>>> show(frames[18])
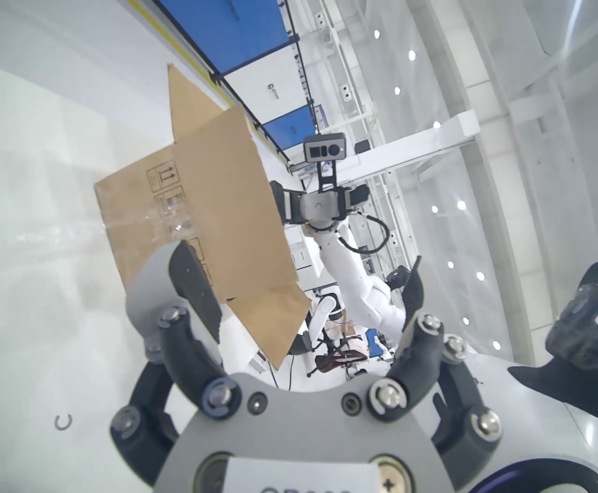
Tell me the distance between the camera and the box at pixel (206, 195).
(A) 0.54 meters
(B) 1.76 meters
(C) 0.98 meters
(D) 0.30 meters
D
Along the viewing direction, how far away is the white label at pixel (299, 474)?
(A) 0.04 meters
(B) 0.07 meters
A
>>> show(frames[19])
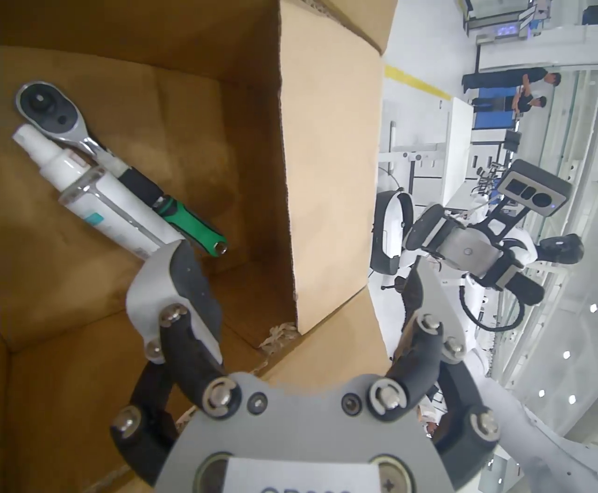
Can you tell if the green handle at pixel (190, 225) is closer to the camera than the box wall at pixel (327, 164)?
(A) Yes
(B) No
B
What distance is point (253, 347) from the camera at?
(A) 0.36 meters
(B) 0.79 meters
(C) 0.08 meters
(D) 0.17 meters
D
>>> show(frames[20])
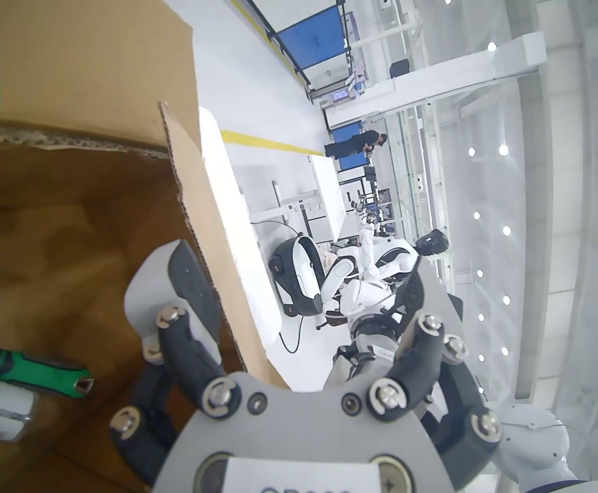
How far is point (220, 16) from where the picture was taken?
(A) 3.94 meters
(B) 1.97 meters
B
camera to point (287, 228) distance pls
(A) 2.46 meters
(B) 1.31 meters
A
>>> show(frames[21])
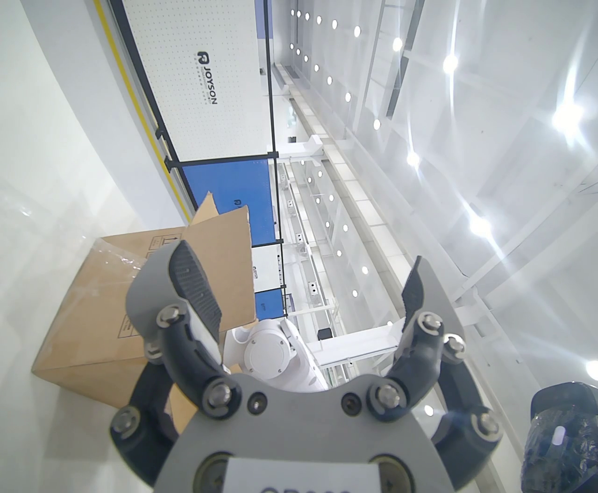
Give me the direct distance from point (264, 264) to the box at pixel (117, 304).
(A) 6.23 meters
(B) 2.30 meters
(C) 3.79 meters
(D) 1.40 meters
C
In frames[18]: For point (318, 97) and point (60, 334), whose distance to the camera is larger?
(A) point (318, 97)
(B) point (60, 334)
A
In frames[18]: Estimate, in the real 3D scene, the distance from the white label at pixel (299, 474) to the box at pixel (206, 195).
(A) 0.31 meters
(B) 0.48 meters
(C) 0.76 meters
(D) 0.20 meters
A
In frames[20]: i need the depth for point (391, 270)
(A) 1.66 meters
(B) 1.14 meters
A
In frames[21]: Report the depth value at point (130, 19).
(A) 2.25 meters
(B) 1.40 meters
B
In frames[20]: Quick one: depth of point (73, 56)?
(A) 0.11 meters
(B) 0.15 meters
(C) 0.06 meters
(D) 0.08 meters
A
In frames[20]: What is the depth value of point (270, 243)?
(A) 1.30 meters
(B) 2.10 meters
B
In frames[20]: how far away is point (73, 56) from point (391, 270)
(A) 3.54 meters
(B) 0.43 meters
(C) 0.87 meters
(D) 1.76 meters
D
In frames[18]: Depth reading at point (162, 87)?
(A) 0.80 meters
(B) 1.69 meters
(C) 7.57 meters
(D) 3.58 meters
B
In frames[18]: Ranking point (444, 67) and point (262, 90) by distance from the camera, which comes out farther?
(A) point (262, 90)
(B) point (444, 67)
B
